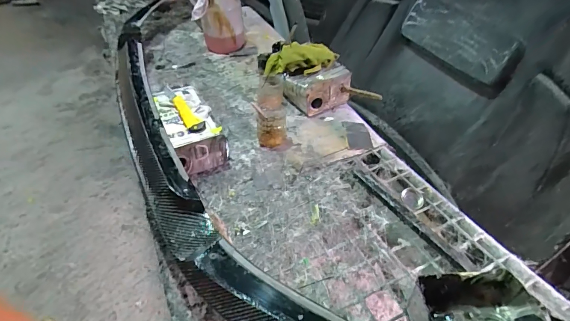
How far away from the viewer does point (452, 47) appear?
1497 millimetres

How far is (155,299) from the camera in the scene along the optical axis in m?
1.410

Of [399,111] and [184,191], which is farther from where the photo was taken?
[399,111]

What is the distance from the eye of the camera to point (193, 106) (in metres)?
0.870

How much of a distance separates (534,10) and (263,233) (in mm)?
1287

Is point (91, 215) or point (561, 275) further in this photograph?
point (91, 215)

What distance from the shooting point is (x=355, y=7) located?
2015 mm

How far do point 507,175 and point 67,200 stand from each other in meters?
2.065

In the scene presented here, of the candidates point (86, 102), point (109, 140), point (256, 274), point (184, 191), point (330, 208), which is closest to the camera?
point (256, 274)

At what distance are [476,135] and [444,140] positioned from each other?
0.516 ft

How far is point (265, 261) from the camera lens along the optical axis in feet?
2.132

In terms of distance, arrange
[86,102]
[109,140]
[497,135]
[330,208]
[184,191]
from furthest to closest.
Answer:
[86,102]
[109,140]
[497,135]
[330,208]
[184,191]

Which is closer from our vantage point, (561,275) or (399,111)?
(561,275)

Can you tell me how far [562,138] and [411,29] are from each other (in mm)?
776

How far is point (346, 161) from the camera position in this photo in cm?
88.7

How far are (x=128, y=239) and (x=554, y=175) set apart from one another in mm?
1794

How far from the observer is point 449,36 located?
159.4cm

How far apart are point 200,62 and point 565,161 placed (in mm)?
1365

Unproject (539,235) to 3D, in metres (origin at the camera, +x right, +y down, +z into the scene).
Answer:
(0.923, 0.272, 1.227)

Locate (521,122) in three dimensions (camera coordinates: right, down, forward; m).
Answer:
(0.902, -0.146, 1.290)

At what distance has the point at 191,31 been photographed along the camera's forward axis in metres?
1.590

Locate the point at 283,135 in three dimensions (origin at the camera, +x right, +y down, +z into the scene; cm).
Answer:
(-0.4, -6.9, 94.0)

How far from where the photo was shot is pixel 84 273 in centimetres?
150.5
